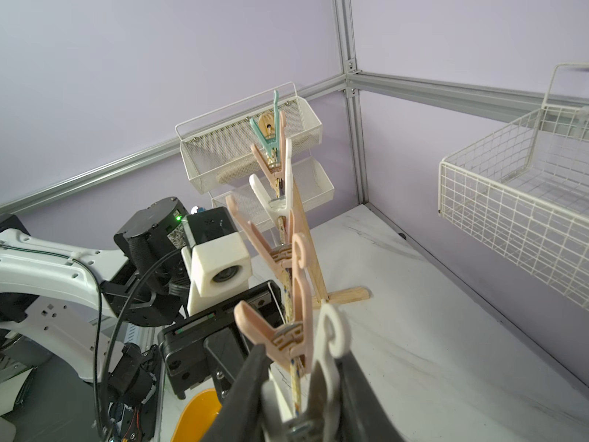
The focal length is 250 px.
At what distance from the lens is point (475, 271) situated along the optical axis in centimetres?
54.5

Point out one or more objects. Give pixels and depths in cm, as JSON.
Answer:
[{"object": "white pin", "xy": [331, 336], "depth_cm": 7.9}]

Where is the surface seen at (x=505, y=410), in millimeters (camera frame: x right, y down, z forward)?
(344, 287, 403)

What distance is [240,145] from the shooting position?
2.184 ft

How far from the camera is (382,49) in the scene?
1.798 ft

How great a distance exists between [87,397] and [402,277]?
82.6cm

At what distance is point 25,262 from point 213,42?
519 mm

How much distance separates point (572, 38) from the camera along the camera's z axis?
265 millimetres

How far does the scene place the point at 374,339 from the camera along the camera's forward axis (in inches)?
21.17

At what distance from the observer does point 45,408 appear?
2.059 feet

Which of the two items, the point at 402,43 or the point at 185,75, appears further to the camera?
the point at 185,75

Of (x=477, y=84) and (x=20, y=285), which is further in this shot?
(x=477, y=84)

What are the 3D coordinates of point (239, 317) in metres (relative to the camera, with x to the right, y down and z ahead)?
(-0.026, 0.043, 0.120)

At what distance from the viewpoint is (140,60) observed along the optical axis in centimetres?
53.9

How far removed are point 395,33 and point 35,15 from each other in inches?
27.12

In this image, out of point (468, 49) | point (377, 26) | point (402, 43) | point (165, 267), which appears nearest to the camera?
point (165, 267)

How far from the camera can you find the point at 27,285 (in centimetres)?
32.9

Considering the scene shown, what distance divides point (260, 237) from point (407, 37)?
0.511 metres
